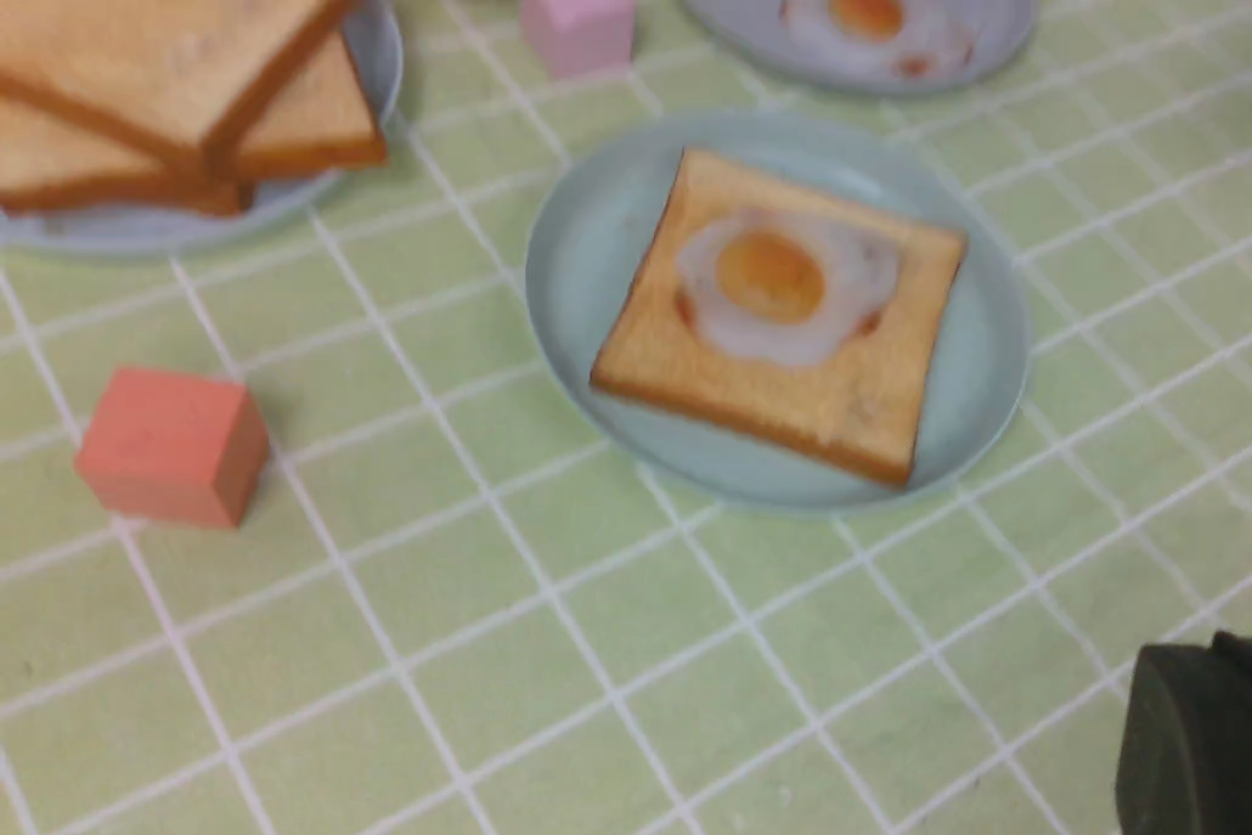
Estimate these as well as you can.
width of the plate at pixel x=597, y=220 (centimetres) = 18.6
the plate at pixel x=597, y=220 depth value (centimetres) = 42.0
